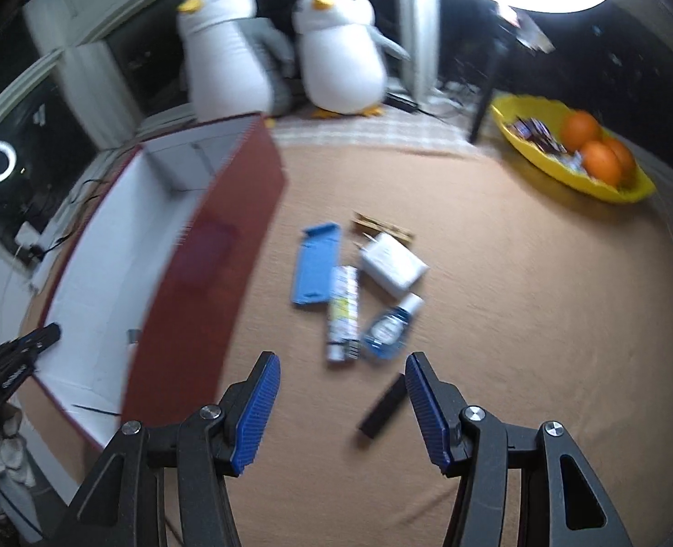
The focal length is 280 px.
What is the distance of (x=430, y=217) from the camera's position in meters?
0.270

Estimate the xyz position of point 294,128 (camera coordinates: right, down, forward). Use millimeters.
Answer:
(-65, -222, 391)

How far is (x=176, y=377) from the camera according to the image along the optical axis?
16.1 cm

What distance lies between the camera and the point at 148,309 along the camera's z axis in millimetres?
139

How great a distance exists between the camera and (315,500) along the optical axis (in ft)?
0.524

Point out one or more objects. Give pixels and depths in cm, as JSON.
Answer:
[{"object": "small blue bottle", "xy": [389, 329], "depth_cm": 20.4}, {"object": "wooden clip", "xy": [382, 228], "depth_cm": 25.7}, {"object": "white tube", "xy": [343, 313], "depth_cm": 22.3}, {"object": "white charger", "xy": [393, 265], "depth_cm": 22.4}, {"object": "blue holder", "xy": [316, 265], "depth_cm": 25.0}, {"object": "black stick", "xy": [383, 407], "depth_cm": 17.9}]

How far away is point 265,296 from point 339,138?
0.242m

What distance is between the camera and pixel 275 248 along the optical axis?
10.86 inches

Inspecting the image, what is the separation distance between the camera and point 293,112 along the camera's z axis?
421 mm

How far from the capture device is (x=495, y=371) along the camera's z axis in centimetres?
19.0

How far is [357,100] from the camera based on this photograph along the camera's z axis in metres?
0.352

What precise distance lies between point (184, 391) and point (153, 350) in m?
0.046

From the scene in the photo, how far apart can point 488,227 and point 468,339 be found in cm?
12.3

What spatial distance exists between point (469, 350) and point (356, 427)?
0.107 meters

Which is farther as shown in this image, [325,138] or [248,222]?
[325,138]

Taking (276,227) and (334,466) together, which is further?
(276,227)

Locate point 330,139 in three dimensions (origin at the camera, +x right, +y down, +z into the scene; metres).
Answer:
(-0.009, -0.184, 0.360)

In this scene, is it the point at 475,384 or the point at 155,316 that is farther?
the point at 475,384
